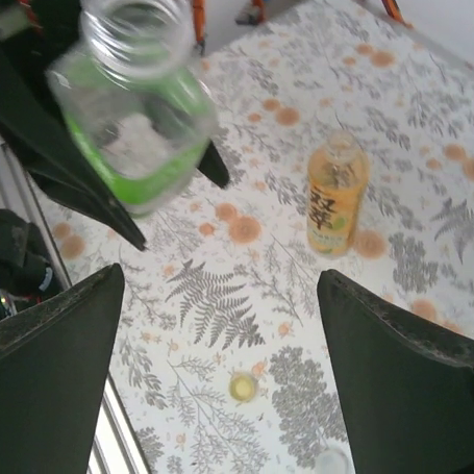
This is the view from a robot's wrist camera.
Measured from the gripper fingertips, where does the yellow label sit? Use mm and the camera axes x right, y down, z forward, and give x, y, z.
(115, -44, 270)
